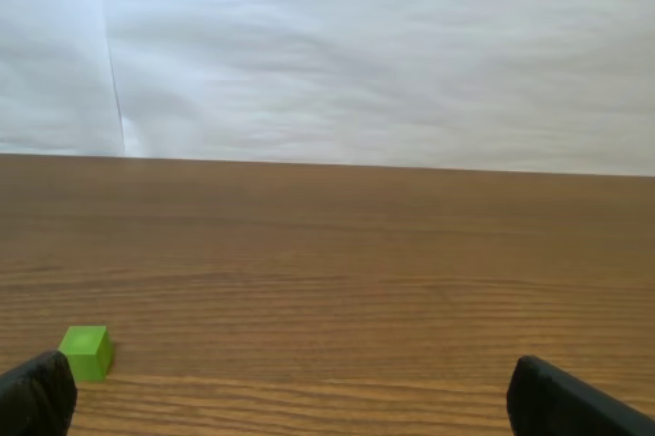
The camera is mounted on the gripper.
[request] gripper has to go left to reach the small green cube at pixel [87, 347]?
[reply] Yep.
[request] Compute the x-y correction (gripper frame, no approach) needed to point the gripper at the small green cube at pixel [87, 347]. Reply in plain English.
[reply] Shift 14cm to the left and 13cm down.
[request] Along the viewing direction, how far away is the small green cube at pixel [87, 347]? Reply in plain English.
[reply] 30cm, roughly.
